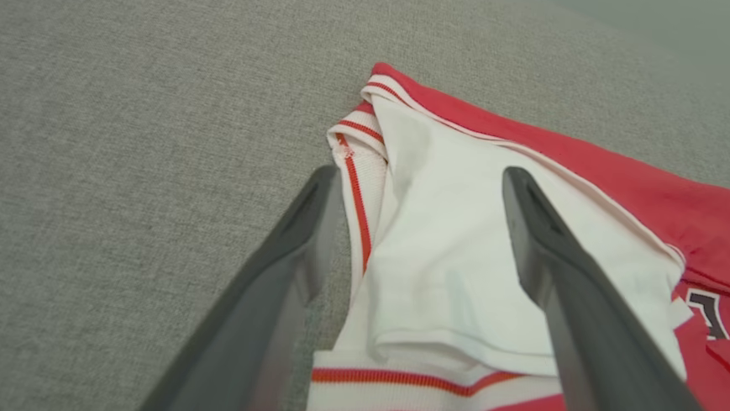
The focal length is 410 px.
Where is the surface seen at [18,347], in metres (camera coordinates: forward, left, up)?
(0.134, 0.103, -0.042)

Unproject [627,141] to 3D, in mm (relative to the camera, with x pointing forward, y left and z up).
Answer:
(237, -165, 39)

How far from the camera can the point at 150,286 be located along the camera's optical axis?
148 millimetres

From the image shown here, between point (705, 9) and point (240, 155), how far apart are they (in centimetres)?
79.2

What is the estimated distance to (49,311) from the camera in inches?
5.50

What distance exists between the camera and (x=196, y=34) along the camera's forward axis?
0.683ft

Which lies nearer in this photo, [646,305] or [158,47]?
[646,305]

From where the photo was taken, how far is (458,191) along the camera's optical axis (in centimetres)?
16.5

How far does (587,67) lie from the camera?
0.277 m

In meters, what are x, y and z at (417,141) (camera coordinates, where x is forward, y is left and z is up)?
(0.174, -0.023, 0.028)

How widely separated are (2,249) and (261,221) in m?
0.083

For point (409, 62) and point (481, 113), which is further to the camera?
point (409, 62)

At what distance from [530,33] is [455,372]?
0.853ft

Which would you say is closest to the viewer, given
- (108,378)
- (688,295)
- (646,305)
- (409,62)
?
(108,378)

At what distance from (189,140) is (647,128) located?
0.900ft

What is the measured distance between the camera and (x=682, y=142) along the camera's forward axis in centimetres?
25.2

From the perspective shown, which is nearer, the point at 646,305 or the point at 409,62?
the point at 646,305

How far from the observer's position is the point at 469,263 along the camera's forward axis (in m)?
0.149

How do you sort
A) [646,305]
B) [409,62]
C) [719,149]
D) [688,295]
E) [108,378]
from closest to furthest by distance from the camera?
[108,378] → [646,305] → [688,295] → [409,62] → [719,149]

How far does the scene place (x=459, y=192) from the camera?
165 millimetres

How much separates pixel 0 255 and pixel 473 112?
194mm

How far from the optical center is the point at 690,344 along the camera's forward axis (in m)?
0.163
